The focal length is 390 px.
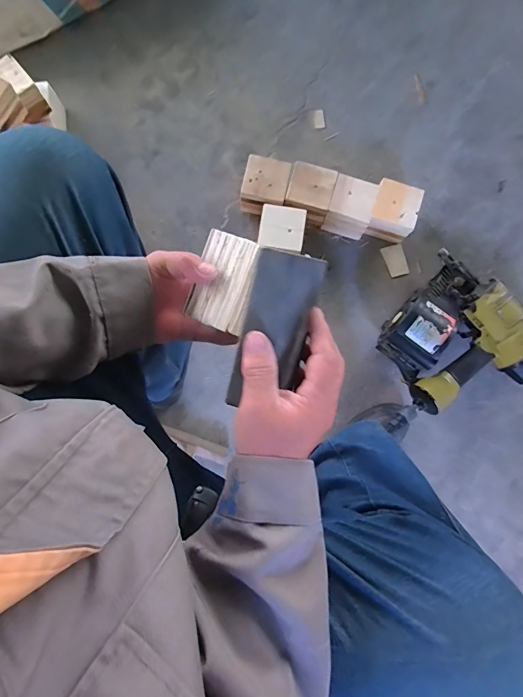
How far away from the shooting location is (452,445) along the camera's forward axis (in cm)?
81.0

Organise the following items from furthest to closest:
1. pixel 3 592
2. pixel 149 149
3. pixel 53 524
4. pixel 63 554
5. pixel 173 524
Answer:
pixel 149 149 > pixel 173 524 > pixel 53 524 > pixel 63 554 > pixel 3 592

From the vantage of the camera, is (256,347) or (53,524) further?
(256,347)

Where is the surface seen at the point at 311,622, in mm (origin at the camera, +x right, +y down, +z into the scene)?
(38, 206, 294)

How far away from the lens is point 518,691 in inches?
11.98

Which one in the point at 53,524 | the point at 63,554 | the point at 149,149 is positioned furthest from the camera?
the point at 149,149

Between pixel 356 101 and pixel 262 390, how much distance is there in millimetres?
919

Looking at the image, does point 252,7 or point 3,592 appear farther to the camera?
point 252,7

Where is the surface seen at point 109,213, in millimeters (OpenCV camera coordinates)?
(-167, -148, 432)

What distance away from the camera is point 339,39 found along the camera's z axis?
98.1 centimetres

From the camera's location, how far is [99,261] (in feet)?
1.205

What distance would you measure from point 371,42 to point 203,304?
39.01 inches

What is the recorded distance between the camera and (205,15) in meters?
0.958

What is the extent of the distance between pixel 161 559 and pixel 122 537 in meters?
0.026

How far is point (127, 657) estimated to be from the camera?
18.9cm

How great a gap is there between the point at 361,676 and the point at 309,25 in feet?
4.145

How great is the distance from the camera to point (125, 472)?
0.824 ft

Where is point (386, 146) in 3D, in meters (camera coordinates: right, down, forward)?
(0.290, -0.470, 0.913)

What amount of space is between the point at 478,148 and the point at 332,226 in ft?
1.433

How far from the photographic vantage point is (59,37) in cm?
95.4

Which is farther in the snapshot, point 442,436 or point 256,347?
point 442,436

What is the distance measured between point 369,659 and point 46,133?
560mm

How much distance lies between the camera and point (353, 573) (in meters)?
0.343
